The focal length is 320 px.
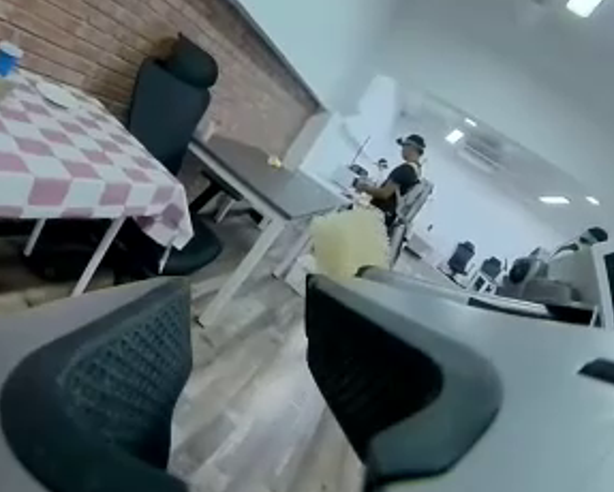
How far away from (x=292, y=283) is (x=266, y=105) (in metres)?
1.492

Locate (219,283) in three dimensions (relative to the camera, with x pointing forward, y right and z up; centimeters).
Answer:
(214.7, -55.9, -26.0)

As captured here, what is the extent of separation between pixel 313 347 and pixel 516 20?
391.1 centimetres

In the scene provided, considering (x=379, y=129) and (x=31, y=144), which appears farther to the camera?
(x=379, y=129)

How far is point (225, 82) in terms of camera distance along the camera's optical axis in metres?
1.682

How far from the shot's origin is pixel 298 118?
9.945ft

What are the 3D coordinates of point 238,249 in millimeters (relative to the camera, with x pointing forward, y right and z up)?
(2738, -562, -40)

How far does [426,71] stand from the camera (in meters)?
3.020

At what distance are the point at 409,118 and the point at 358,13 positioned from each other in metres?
3.059

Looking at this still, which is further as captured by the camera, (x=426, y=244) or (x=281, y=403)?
(x=426, y=244)

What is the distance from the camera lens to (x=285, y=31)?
158.0 cm

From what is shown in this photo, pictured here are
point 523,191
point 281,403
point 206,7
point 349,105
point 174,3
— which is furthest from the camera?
point 523,191

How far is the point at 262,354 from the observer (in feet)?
6.228

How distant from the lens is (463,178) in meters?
5.072

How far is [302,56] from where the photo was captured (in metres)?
1.953

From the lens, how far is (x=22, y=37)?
24.51 inches

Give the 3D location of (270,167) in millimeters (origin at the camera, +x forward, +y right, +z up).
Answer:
(2254, -251, 542)

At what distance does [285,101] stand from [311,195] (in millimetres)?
864

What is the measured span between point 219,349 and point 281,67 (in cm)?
187.2

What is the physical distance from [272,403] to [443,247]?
4447mm

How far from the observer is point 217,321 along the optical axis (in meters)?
1.858

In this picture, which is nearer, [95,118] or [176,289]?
[176,289]

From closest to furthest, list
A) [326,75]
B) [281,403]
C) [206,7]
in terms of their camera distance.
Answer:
[206,7] < [281,403] < [326,75]
